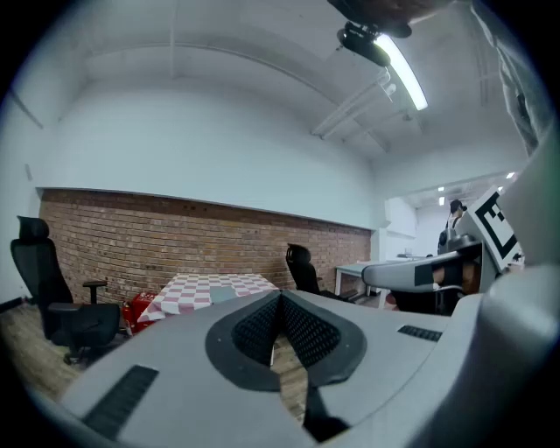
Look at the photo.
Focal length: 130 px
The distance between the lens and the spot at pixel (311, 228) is 68.7 inches.
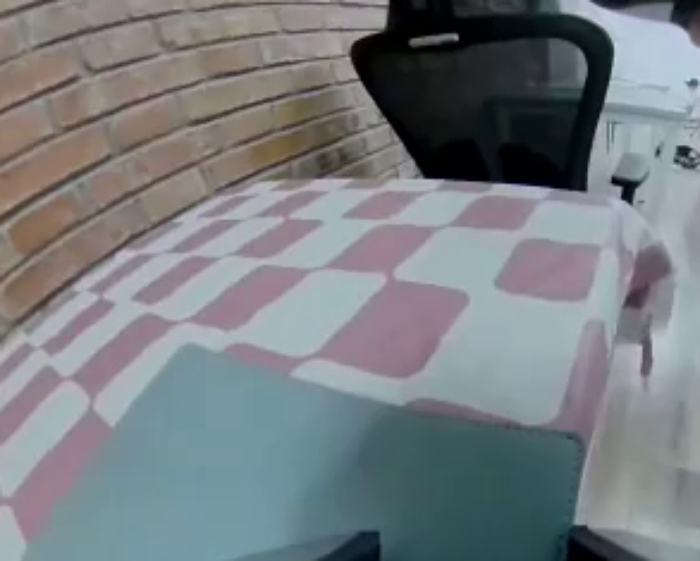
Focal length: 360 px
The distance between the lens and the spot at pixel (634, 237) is 11.3 inches.
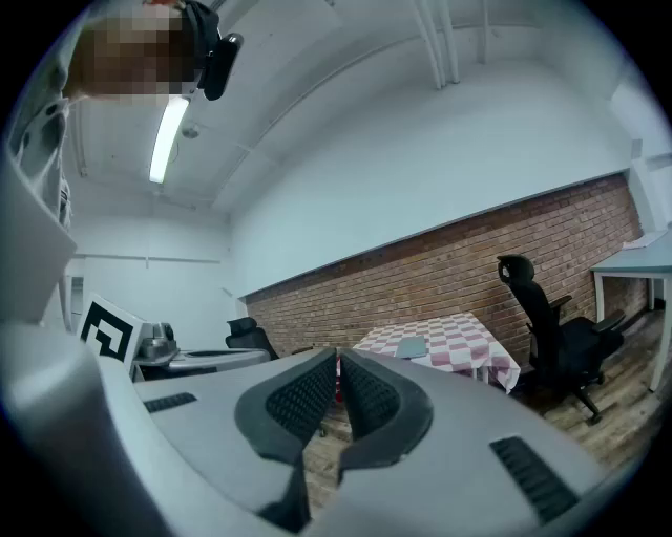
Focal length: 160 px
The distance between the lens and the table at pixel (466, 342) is 22.9 inches.
